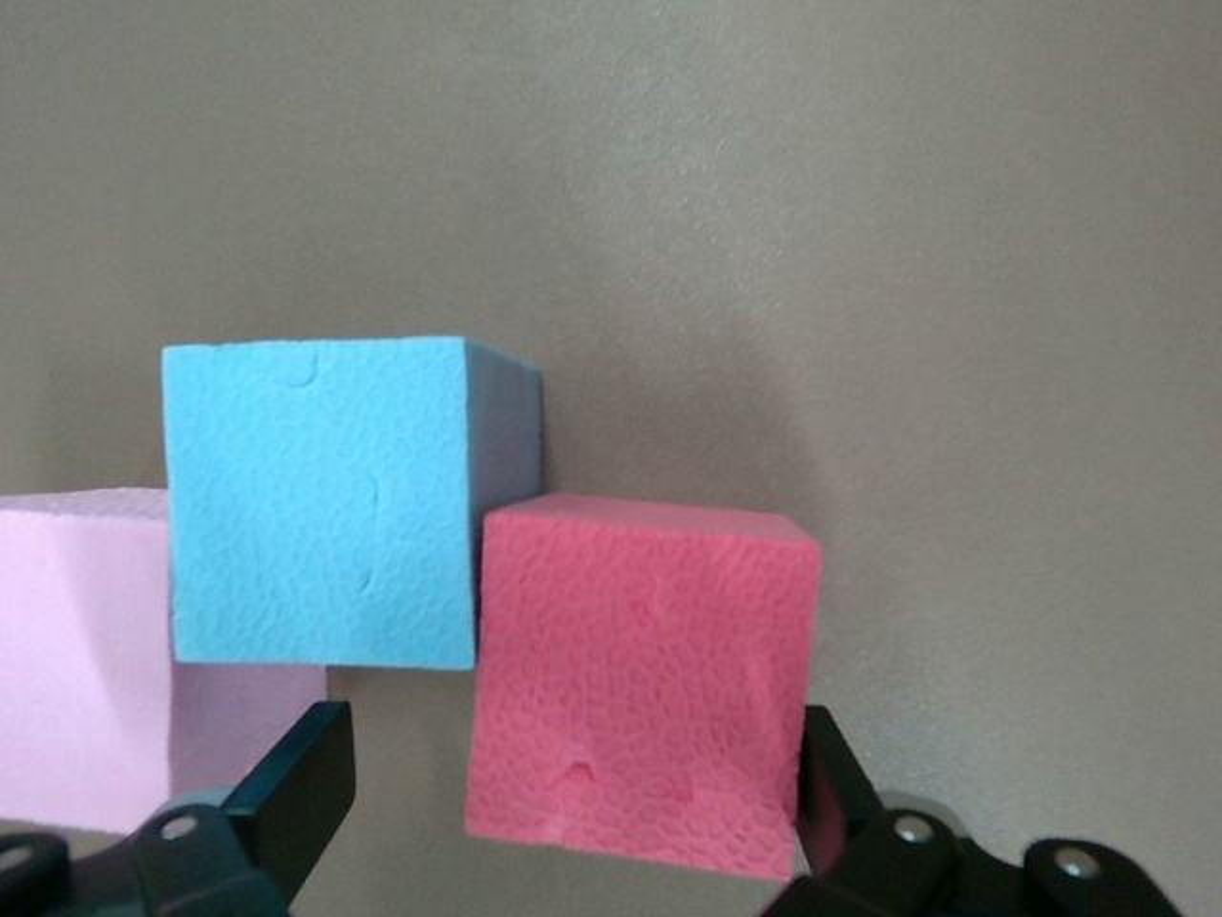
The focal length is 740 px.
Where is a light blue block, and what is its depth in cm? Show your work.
Pixel: (323, 501)
Edge pixels: (170, 503), (512, 503)
Size in pixels = 512 - 170 = 342 px
Real size ≈ 6.4 cm
Depth = focal length · real size / size in pixels = 740 · 6.4 / 342 = 13.8 cm
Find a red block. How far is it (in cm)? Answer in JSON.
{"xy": [640, 677], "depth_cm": 13.1}
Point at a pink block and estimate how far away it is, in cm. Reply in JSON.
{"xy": [86, 648], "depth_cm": 14.4}
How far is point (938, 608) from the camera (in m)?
0.18
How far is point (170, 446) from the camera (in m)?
0.14
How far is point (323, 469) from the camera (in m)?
0.13
